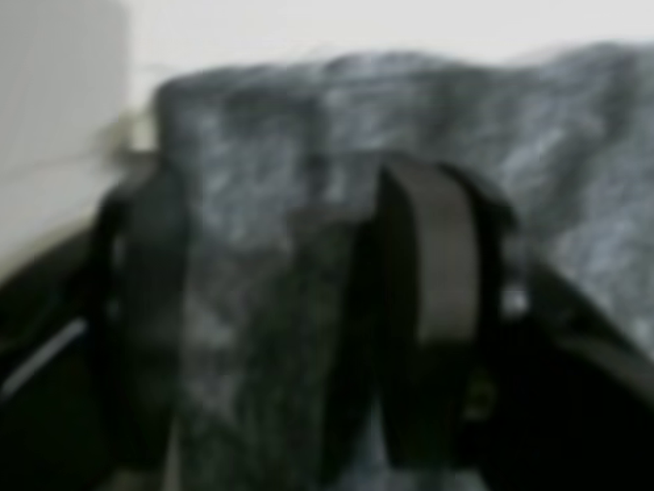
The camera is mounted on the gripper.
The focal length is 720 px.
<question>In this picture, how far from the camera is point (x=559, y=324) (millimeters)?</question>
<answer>About 82 mm.</answer>
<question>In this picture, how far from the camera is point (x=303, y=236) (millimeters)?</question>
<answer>About 128 mm.</answer>
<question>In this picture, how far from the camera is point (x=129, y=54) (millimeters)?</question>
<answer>About 129 mm.</answer>
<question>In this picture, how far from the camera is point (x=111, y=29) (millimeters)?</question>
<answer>About 129 mm.</answer>
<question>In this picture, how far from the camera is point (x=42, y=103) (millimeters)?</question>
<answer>About 127 mm.</answer>
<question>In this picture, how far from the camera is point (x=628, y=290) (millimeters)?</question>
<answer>About 132 mm.</answer>
